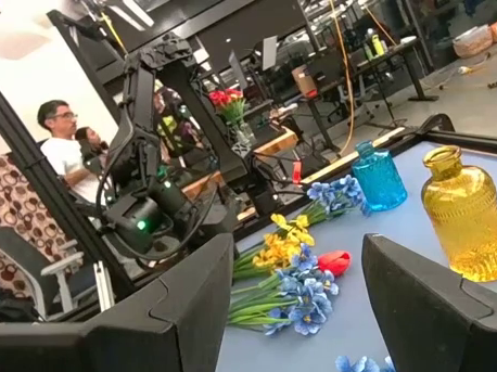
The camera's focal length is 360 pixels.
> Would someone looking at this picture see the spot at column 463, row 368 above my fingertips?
no
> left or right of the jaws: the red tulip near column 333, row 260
right
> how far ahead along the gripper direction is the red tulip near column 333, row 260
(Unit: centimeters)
about 29.6 cm
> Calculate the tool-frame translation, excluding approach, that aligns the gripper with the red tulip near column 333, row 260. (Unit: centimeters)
6.6 cm right / 18.6 cm down
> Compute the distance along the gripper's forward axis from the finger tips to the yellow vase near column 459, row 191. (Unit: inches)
about 7.7 in
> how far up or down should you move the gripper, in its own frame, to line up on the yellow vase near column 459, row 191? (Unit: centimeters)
5.4 cm down
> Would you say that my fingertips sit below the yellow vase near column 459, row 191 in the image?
yes
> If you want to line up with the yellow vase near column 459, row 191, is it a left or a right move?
right
